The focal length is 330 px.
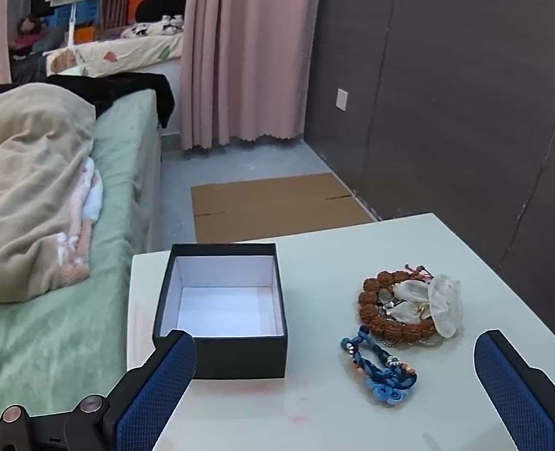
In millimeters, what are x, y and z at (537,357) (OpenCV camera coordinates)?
(273, 143, 255)

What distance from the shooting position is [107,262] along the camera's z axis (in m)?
0.39

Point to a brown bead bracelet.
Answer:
[376,306]

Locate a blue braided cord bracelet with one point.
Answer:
(380,371)

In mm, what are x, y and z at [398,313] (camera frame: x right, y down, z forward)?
(116, 86, 301)

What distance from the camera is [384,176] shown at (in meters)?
1.19

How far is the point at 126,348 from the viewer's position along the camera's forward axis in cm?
30.2

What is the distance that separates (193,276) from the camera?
34.1 cm

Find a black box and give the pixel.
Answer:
(223, 314)

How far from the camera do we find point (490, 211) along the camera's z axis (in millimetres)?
726

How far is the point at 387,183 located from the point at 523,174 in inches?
23.48

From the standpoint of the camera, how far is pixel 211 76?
59.28 inches

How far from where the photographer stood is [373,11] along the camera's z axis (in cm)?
107.9

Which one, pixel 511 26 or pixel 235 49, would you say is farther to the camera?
pixel 235 49

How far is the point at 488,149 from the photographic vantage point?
2.316 feet

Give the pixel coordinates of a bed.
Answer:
(6,237)

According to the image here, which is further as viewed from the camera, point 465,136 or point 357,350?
point 465,136

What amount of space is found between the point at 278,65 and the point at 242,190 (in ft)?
2.27

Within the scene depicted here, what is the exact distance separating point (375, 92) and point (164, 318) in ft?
3.84

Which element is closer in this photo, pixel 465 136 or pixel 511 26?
pixel 511 26

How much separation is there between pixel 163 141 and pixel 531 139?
1667 millimetres
